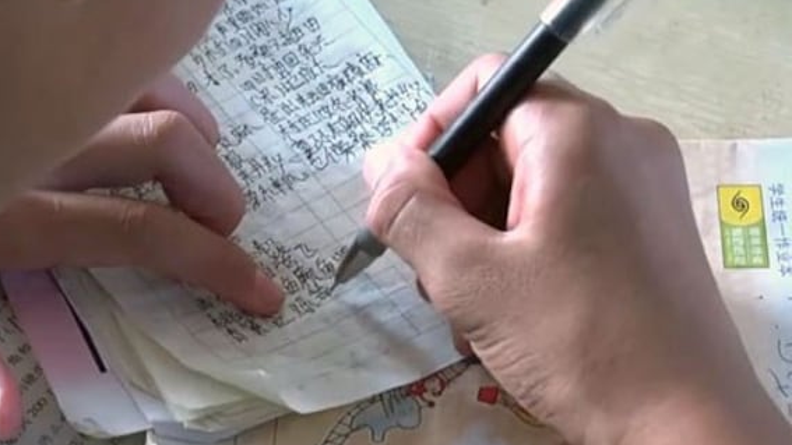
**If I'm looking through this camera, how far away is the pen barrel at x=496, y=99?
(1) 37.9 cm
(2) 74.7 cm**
2

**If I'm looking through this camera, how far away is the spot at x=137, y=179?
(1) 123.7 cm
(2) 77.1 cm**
2

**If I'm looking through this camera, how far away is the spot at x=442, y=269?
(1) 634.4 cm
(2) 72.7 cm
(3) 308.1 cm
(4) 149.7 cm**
2

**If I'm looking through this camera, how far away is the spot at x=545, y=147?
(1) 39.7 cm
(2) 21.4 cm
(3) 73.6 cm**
3

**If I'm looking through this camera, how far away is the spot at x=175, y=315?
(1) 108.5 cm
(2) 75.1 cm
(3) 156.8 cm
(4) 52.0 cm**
2

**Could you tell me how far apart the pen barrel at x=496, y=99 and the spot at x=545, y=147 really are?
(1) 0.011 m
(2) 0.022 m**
2

